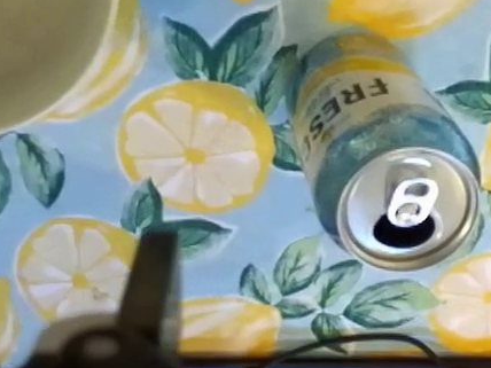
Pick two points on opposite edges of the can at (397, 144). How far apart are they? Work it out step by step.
Actual size ≈ 6.0 cm
Edges: (305, 175), (456, 125)
Size in the image = √((456 - 305)² + (175 - 125)²) = 159 px
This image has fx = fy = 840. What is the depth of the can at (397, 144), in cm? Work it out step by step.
Distance from the camera = focal length × actual size / size in the image = 840 × 6.0 / 159 = 31.7 cm
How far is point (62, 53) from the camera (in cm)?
35.3
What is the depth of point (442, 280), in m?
0.474
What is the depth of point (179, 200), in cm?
43.8
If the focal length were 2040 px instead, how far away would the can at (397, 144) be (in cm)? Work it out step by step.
Distance from the camera = focal length × actual size / size in the image = 2040 × 6.0 / 159 = 77.0 cm
